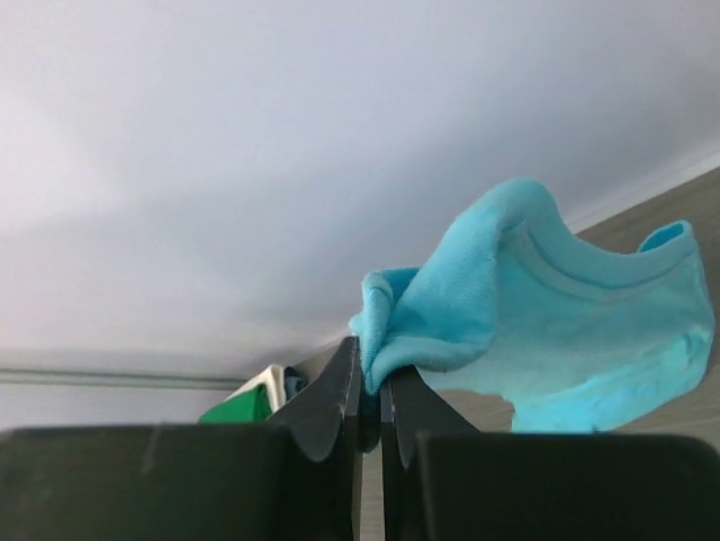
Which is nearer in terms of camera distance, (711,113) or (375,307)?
(375,307)

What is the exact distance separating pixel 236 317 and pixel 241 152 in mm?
405

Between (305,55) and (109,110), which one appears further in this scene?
(109,110)

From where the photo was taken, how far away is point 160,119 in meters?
0.354

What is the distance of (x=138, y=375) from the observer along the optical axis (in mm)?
1003

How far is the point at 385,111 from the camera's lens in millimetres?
357

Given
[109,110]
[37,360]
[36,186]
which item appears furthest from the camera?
[37,360]

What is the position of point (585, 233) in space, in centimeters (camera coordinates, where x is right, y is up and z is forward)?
(22.9, 3.7, 50.9)

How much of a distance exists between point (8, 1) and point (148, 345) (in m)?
0.663

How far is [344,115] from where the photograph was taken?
0.360 m

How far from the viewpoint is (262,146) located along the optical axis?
1.262 feet

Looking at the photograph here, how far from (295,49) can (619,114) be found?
242 millimetres

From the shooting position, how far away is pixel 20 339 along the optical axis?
2.572 feet

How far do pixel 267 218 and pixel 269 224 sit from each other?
0.012 m

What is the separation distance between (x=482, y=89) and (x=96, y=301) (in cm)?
54.5

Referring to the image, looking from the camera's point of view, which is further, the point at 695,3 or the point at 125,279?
the point at 125,279

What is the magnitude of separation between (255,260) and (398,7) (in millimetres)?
350

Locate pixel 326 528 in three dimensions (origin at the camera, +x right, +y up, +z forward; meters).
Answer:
(-0.004, -0.030, 0.060)

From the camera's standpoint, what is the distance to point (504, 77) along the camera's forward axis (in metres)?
0.332

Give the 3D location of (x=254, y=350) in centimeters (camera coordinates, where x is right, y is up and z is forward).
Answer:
(-18.9, -14.4, 92.8)

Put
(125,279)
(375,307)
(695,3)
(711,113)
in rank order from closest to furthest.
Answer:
1. (375,307)
2. (695,3)
3. (711,113)
4. (125,279)

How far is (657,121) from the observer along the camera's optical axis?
1.253ft

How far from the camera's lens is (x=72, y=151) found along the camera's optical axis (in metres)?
0.381
